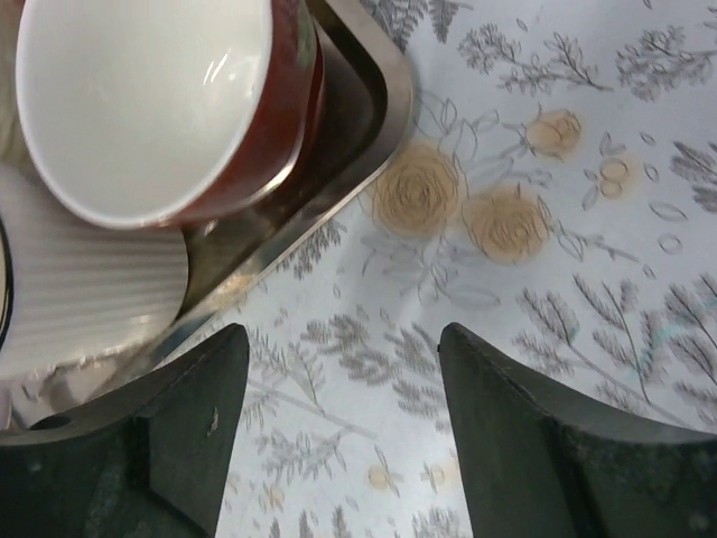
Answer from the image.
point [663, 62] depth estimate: 17.2 centimetres
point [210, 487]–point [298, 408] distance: 12.4 centimetres
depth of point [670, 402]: 17.4 centimetres
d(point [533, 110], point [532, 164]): 2.1 centimetres
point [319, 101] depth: 19.0 centimetres
